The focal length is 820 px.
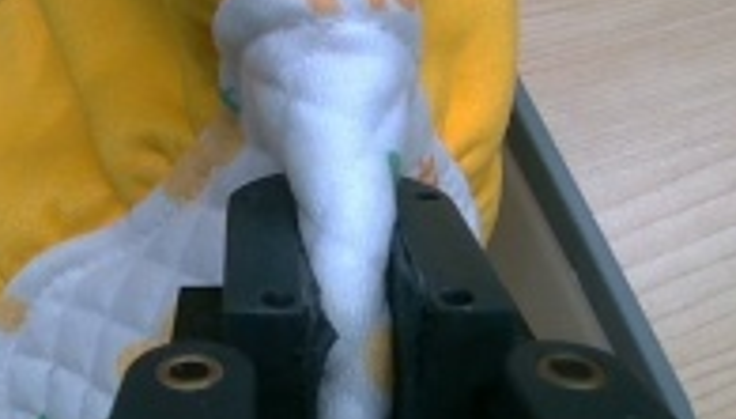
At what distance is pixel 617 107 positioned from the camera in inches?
11.92

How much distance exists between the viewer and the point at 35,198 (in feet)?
0.51

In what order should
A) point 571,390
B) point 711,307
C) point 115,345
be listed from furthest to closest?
1. point 711,307
2. point 115,345
3. point 571,390

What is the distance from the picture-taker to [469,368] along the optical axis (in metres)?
0.08

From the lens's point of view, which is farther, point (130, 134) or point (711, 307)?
point (711, 307)

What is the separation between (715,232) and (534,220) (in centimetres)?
11.9

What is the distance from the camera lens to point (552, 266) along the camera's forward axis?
0.20 meters

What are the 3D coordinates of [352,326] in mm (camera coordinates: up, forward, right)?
(-12, 85, -2)

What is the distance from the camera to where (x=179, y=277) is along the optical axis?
0.385 feet

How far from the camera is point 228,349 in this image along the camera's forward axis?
0.07 meters

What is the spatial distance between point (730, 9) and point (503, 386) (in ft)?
0.96

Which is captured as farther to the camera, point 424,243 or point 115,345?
point 115,345

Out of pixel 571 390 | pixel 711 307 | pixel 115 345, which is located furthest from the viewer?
pixel 711 307

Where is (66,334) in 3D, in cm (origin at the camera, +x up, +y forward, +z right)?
(-2.2, 13.6, -5.2)

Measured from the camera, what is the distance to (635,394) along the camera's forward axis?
0.07 metres

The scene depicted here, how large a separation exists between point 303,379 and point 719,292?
0.773 feet

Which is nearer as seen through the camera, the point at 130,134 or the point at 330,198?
the point at 330,198

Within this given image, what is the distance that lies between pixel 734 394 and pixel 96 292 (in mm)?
212

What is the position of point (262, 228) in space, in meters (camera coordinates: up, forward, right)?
(-0.002, 0.090, -0.012)

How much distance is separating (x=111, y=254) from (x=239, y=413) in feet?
0.26

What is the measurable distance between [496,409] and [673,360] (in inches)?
8.38

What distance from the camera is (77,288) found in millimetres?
139

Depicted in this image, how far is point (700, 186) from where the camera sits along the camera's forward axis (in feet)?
0.97
